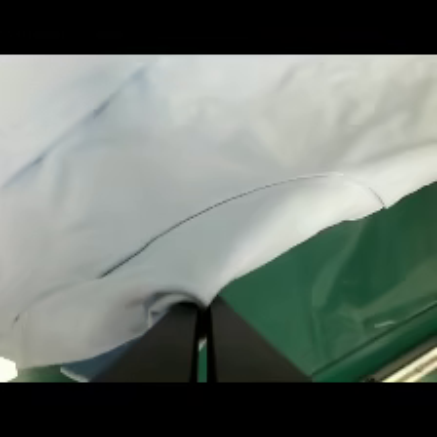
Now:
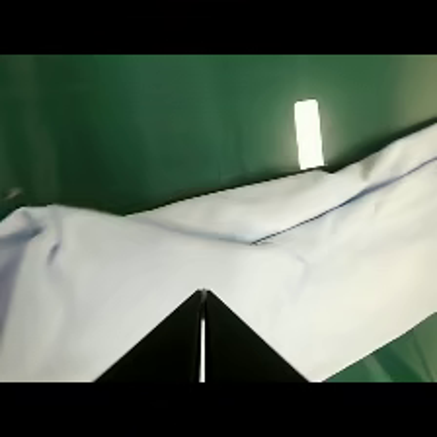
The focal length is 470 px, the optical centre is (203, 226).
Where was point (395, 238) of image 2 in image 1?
out of view
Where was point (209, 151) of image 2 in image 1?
out of view
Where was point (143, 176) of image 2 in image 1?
out of view
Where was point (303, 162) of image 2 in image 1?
out of view
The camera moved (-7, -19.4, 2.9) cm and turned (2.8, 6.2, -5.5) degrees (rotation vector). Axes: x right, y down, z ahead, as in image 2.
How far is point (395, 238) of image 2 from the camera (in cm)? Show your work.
Match in image 1: out of view, so can't triangulate
Depth ~ 37.1 cm
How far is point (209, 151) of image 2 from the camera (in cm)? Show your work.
Match in image 1: out of view, so can't triangulate
Depth ~ 29.8 cm
